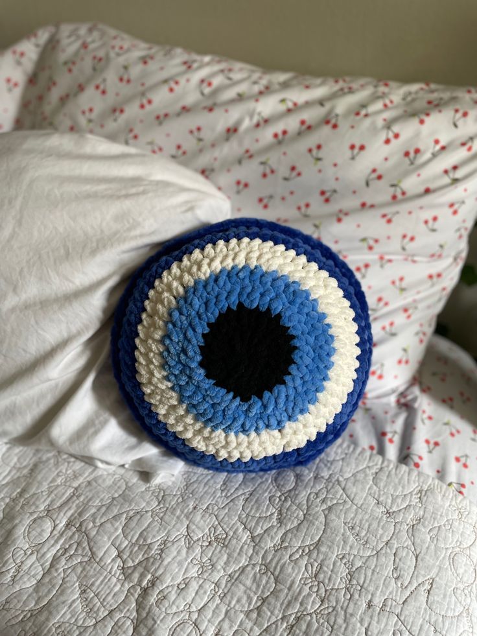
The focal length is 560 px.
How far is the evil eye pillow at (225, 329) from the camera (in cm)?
66.3
